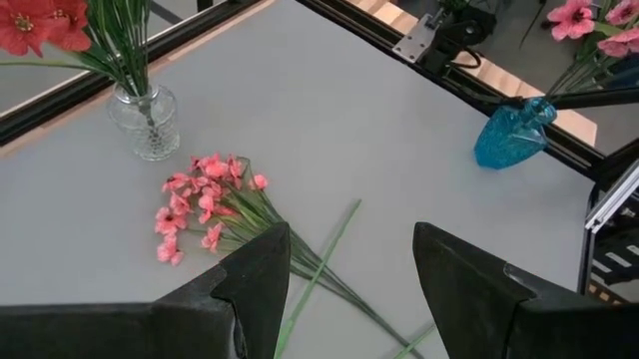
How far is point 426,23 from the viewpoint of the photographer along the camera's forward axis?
70.8 centimetres

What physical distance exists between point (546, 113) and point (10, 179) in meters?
0.705

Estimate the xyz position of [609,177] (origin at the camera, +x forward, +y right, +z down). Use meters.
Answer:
(0.558, 0.500, -0.010)

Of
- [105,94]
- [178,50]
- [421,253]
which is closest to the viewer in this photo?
[421,253]

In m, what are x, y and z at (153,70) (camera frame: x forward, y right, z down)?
(0.499, -0.264, -0.175)

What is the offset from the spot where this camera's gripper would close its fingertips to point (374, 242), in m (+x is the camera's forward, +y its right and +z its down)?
(0.321, 0.059, 0.061)

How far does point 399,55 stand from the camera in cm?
63.3

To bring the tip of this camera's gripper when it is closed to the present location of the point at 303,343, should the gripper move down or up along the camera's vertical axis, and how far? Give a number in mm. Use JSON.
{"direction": "down", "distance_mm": 157}

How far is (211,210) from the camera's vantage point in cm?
37.9

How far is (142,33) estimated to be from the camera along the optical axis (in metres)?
0.317

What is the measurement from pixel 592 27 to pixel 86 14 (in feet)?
1.651

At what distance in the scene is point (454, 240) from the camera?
0.089m

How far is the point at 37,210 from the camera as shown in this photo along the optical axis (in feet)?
1.187

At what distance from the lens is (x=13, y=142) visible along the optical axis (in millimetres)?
395

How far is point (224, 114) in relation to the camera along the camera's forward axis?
0.485 metres

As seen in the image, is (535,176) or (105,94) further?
(535,176)

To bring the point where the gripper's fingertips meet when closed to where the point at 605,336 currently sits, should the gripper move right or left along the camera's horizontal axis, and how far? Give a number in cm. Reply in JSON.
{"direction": "right", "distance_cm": 2.7}

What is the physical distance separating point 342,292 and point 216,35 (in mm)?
481

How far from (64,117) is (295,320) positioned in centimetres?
40.3

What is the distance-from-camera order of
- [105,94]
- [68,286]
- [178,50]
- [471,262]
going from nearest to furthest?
[471,262], [68,286], [105,94], [178,50]

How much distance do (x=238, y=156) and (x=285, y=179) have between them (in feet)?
0.242

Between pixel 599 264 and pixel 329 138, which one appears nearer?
pixel 329 138

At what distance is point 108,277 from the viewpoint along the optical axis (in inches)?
13.53

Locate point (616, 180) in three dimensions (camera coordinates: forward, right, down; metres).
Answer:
(0.545, 0.501, -0.003)

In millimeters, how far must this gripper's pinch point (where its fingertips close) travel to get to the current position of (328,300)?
297

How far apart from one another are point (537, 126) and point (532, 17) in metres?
3.206

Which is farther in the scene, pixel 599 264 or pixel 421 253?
pixel 599 264
